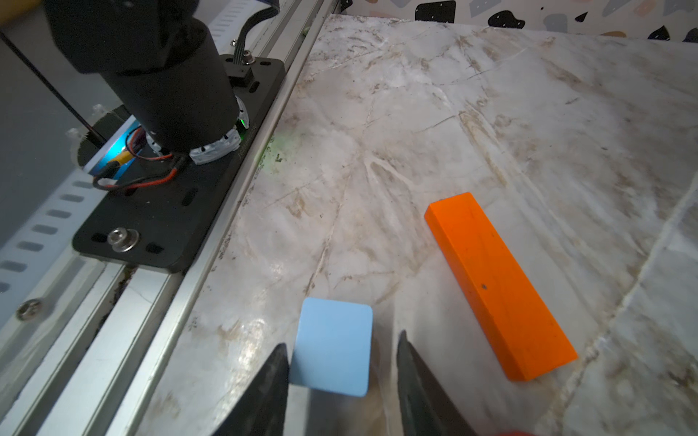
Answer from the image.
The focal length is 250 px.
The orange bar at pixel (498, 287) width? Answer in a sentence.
The span of the orange bar at pixel (498, 287) from edge to edge is 3.1 centimetres.
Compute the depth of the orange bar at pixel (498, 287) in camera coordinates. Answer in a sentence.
The distance between the lens and the orange bar at pixel (498, 287) is 12.2 centimetres.
